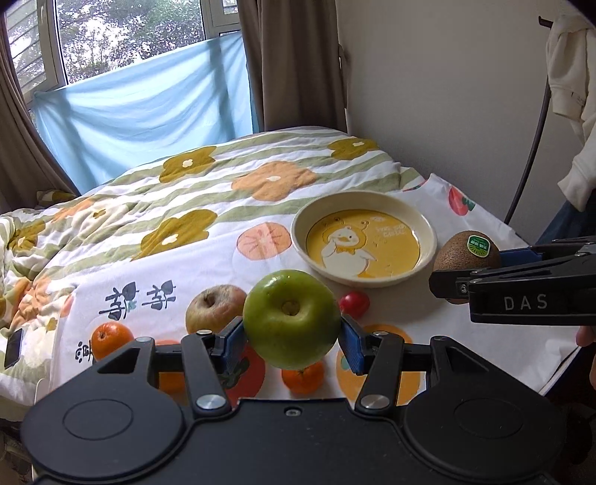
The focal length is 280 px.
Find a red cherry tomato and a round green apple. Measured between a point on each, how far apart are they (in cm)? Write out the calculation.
Red cherry tomato: at (354, 303), depth ≈ 29.3 cm
Round green apple: at (290, 315), depth ≈ 12.5 cm
Gap in the image plane ≈ 7.1 cm
Depth gap = 29.3 - 12.5 = 16.8 cm
Distance = sqrt(gap in the image plane^2 + depth gap^2) = sqrt(7.1^2 + 16.8^2) = 18.2 cm
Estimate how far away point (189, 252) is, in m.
0.413
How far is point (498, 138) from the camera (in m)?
0.644
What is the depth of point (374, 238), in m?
0.388
